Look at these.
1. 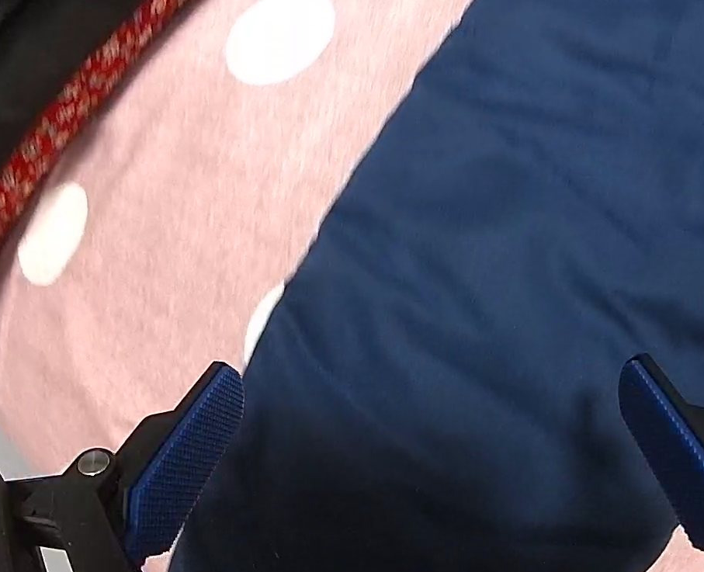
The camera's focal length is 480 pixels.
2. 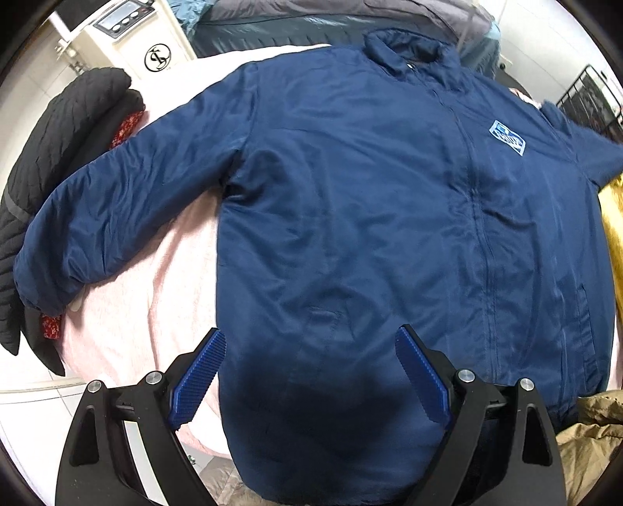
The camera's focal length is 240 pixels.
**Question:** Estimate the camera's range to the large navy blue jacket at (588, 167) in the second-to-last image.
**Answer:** 16.1 cm

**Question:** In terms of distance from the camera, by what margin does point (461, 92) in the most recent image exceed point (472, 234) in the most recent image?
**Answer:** 3.7 cm

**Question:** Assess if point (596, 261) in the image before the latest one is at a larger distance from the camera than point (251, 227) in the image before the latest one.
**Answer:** Nope

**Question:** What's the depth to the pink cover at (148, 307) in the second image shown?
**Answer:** 22.9 cm

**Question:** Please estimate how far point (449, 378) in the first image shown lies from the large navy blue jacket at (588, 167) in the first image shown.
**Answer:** 9.6 cm

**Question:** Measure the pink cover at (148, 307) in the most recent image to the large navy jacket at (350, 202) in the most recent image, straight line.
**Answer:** 25.3 cm

